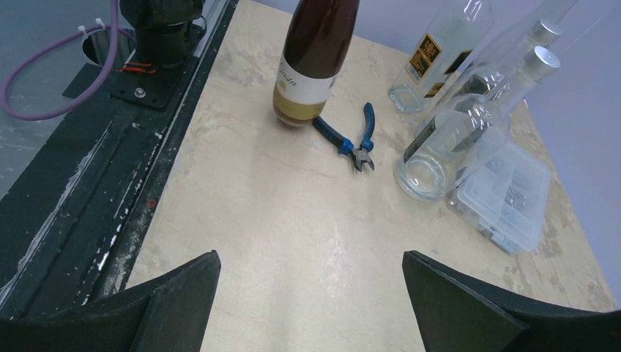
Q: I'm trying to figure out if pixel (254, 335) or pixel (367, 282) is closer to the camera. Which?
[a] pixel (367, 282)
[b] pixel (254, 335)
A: b
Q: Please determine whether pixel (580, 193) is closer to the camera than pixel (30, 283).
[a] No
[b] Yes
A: a
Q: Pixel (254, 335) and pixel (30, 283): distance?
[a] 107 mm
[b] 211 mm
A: b
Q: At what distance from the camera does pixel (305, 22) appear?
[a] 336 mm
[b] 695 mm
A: a
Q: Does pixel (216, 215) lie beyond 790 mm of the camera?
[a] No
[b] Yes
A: a
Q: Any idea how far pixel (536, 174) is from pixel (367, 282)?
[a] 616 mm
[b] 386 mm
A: b
